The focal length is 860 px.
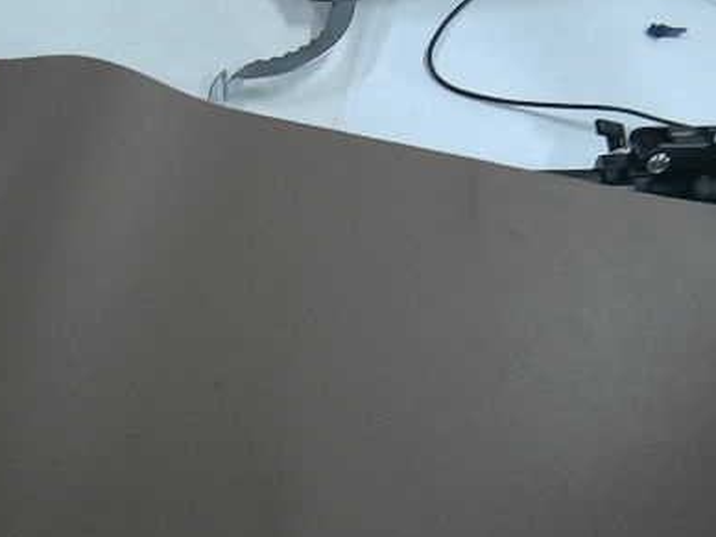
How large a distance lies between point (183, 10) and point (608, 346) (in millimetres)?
337

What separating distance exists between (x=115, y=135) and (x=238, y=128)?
0.046 meters

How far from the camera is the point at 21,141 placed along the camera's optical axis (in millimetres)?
309

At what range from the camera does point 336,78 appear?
502 mm

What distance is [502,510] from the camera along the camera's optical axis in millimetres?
265

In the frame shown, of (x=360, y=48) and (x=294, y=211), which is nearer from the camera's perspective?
(x=294, y=211)

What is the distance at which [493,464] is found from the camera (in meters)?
0.272

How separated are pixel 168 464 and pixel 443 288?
0.366 feet

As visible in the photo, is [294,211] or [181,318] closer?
[181,318]

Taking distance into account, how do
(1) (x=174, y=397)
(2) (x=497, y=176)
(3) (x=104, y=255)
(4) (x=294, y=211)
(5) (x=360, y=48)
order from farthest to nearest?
(5) (x=360, y=48) > (2) (x=497, y=176) > (4) (x=294, y=211) > (3) (x=104, y=255) > (1) (x=174, y=397)

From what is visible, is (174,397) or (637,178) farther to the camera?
(637,178)

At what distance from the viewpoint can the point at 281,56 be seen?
50.2cm

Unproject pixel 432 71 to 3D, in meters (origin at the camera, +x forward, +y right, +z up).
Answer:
(0.521, 0.046, 0.121)

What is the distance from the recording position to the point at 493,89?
1.716 ft

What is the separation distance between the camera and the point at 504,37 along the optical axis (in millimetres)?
552

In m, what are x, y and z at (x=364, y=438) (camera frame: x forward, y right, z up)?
(0.270, 0.002, -0.053)

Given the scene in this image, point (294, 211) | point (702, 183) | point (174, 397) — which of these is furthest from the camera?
point (702, 183)

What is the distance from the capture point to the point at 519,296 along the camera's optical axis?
309 millimetres

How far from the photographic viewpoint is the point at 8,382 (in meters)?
0.261

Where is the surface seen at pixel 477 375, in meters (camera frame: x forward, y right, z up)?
(0.288, 0.040, -0.036)

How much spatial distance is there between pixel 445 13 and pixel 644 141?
17.9 centimetres

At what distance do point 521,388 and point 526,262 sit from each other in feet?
0.170

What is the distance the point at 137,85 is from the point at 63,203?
5.9 cm
